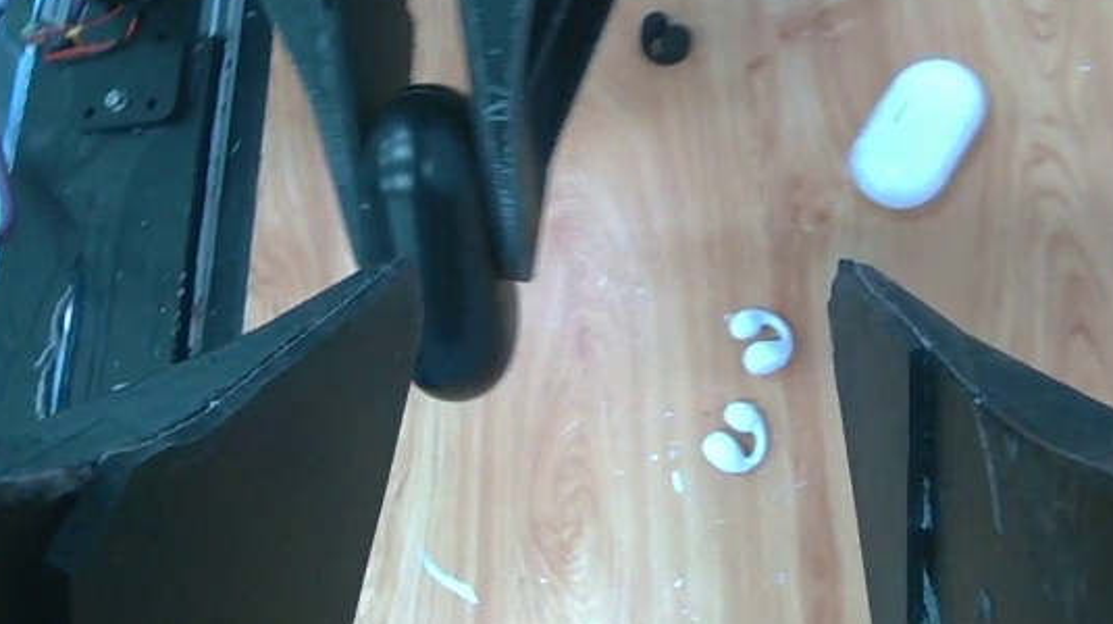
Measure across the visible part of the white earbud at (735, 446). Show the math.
Physical span ~ 2.7 cm
Endpoints: (721, 468), (759, 411)
Apparent span = sqrt((759 - 721)**2 + (468 - 411)**2) = 69 px
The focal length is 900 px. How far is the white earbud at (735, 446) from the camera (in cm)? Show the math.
Depth = focal length * physical span / apparent span = 900 * 2.7 / 69 = 35.2 cm
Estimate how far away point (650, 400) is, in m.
0.378
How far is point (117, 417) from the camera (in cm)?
8.4
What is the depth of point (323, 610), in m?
0.108
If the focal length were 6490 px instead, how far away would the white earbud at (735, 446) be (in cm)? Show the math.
Depth = focal length * physical span / apparent span = 6490 * 2.7 / 69 = 254.0 cm
